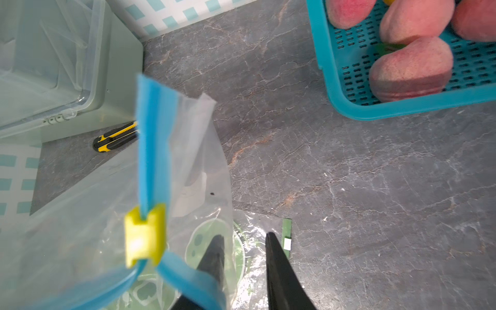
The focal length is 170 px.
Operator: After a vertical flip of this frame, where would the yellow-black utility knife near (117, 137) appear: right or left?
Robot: Left.
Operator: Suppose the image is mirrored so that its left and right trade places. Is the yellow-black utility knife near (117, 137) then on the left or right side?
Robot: Right.
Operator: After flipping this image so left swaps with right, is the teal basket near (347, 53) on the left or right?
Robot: Left.
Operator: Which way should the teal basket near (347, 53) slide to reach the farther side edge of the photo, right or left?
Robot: Left.
